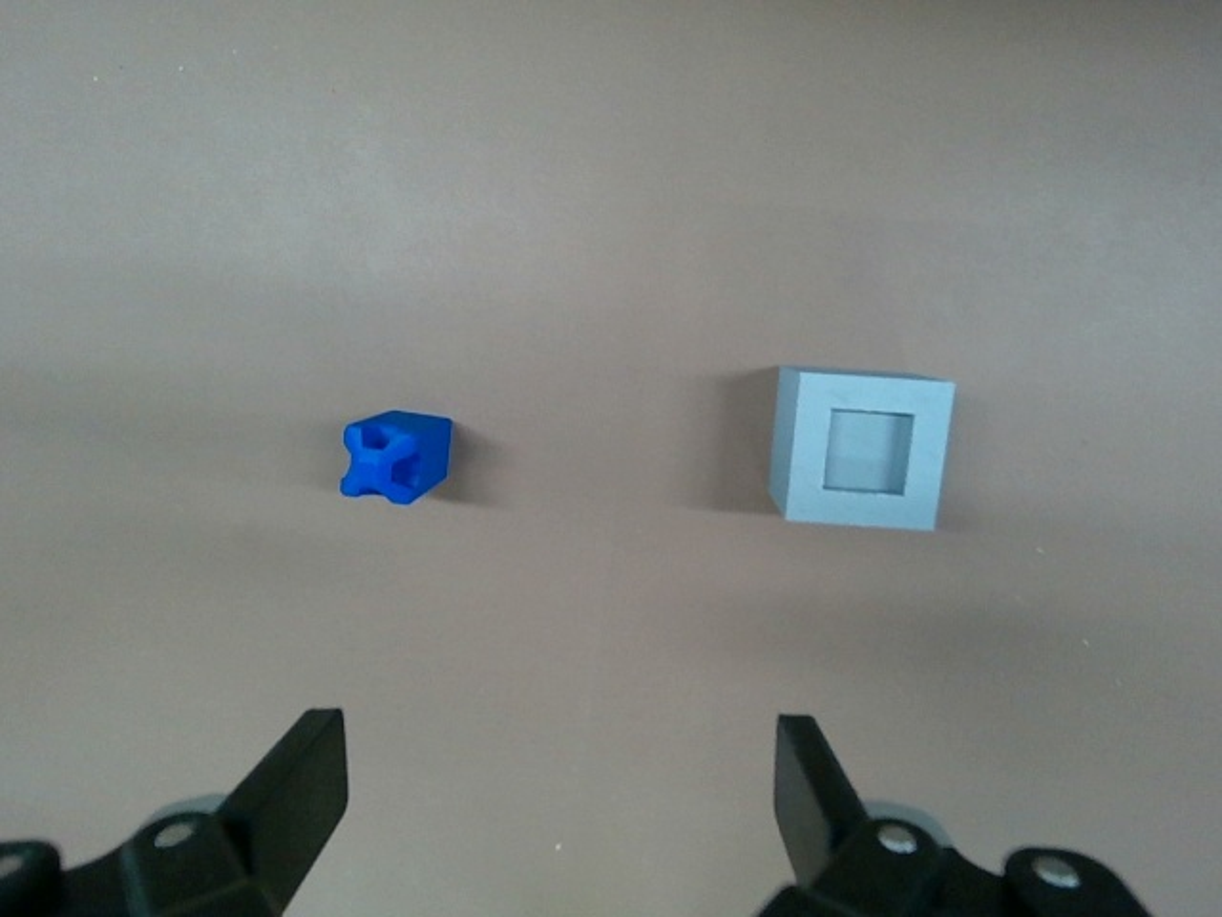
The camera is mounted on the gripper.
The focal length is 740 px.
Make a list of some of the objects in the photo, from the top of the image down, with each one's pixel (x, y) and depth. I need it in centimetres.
- blue plastic block: [848, 447]; 44.5 cm
- blue plastic block: [400, 457]; 44.6 cm

